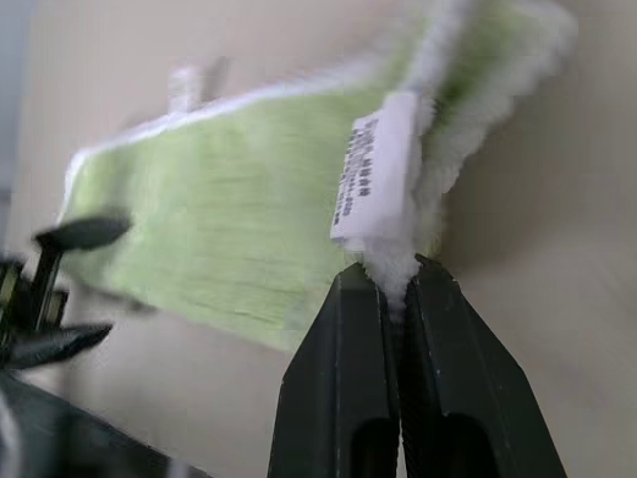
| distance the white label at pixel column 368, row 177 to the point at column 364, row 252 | 16 mm |
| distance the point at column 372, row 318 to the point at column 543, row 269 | 72 mm |
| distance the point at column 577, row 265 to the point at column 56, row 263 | 333 mm |
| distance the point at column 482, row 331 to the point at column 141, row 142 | 298 mm |
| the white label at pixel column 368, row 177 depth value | 91 mm |
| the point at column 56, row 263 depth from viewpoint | 340 mm |
